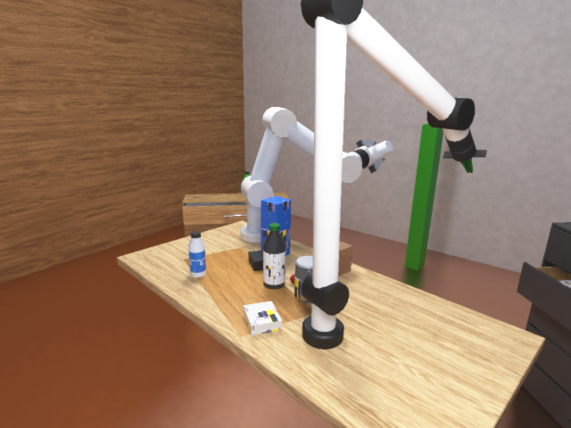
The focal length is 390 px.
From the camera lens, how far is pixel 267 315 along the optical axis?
0.946 meters

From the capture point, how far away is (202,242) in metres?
1.165

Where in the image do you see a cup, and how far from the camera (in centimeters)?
[381, 150], 152.4 centimeters

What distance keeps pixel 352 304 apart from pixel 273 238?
0.923 ft

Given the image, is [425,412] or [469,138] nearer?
[425,412]

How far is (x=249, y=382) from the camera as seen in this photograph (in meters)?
1.957

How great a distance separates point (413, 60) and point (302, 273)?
0.569m

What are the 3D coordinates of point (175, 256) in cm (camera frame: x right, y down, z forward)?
(-37.6, 14.5, 132.2)

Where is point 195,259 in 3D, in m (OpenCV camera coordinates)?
(-0.269, 0.135, 1.163)

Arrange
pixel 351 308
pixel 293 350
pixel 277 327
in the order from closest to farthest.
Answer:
pixel 293 350 → pixel 277 327 → pixel 351 308

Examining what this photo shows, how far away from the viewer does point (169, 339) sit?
7.455ft

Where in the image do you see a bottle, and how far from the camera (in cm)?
(274,259), 108.8 cm

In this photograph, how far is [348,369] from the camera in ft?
2.658

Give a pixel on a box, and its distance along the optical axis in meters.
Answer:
(262, 317), 0.935 meters

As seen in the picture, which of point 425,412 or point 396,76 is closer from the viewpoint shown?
point 425,412

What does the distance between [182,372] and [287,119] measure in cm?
144.1

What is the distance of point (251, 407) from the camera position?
71.12 inches

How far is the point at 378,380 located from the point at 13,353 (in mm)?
2203

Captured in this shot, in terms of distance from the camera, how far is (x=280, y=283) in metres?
1.119

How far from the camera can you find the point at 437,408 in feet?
2.347
